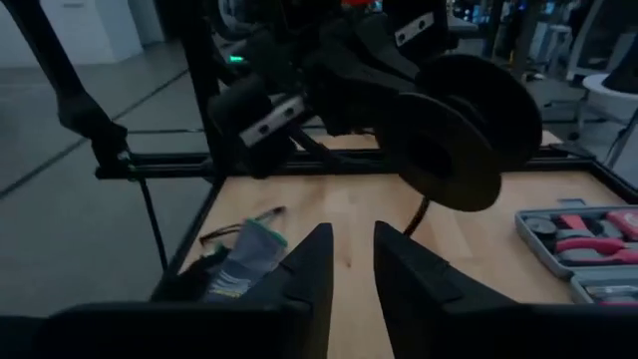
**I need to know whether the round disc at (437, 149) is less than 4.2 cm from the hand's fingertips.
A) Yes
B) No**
B

